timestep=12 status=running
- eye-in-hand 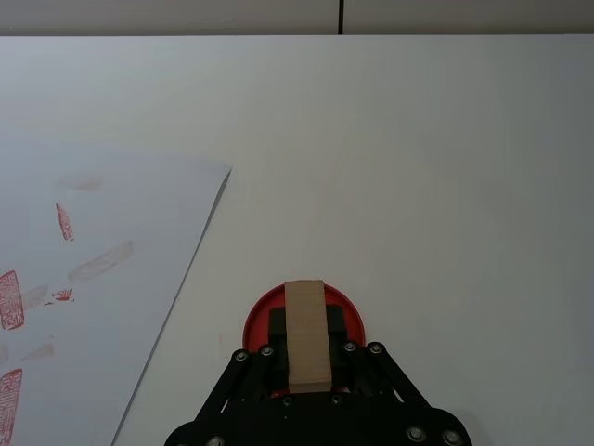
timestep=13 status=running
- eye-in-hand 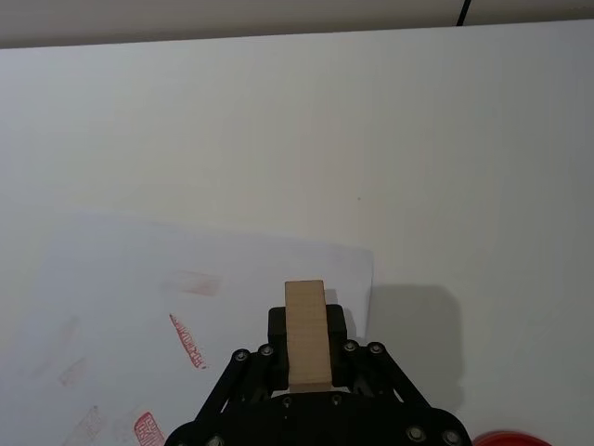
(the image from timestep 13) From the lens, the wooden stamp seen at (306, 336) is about 0.147 meters away.
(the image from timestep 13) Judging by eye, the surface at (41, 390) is 0.226 meters from the camera.
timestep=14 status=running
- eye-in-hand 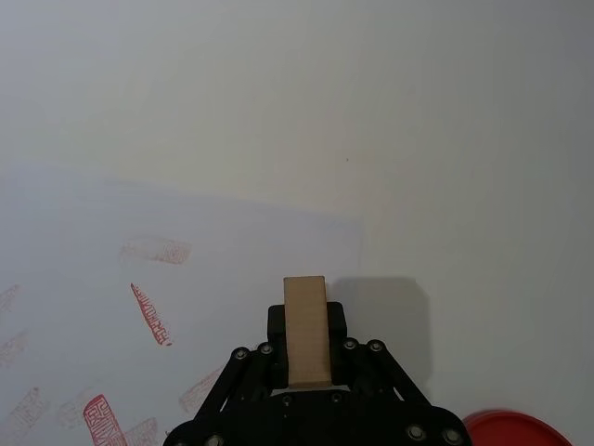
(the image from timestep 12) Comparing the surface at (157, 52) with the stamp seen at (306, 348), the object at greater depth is the surface at (157, 52).
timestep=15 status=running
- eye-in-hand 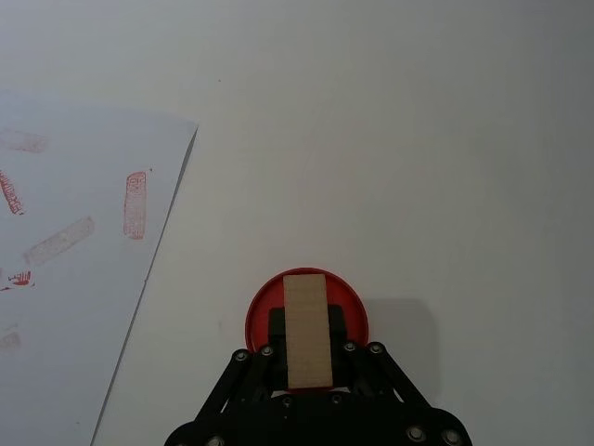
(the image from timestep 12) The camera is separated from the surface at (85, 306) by 0.229 meters.
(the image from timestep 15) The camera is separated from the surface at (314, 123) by 0.249 meters.
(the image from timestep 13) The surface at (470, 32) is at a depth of 0.287 meters.
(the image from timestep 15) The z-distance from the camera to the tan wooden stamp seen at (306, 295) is 0.153 meters.
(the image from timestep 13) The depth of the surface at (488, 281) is 0.220 meters.
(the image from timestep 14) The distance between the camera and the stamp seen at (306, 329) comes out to 0.149 meters.
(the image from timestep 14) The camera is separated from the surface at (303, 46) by 0.223 meters.
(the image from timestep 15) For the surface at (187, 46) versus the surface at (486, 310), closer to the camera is the surface at (486, 310).
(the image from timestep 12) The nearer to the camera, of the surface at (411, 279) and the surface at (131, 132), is the surface at (411, 279).
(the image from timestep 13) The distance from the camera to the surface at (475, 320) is 0.214 meters.
